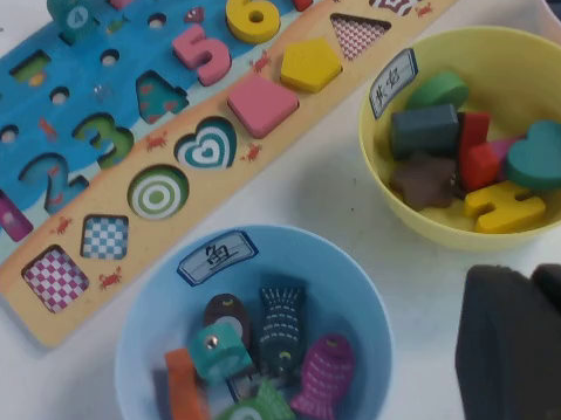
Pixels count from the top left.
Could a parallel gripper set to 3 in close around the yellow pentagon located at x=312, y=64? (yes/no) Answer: yes
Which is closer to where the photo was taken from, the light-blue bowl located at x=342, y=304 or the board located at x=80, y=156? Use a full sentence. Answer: Between the board located at x=80, y=156 and the light-blue bowl located at x=342, y=304, the nearer to the camera turns out to be the light-blue bowl.
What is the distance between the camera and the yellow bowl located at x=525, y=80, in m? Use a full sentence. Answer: Along the camera's viewing axis, the yellow bowl located at x=525, y=80 is 0.375 m out.
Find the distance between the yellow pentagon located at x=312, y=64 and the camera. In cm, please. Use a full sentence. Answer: The yellow pentagon located at x=312, y=64 sits 40.7 cm from the camera.
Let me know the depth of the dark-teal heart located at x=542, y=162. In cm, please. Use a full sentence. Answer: From where the picture was taken, the dark-teal heart located at x=542, y=162 is about 34.6 cm away.
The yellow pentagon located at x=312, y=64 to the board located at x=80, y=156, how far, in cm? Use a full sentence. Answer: The board located at x=80, y=156 lies at a distance from the yellow pentagon located at x=312, y=64 of about 14.3 cm.
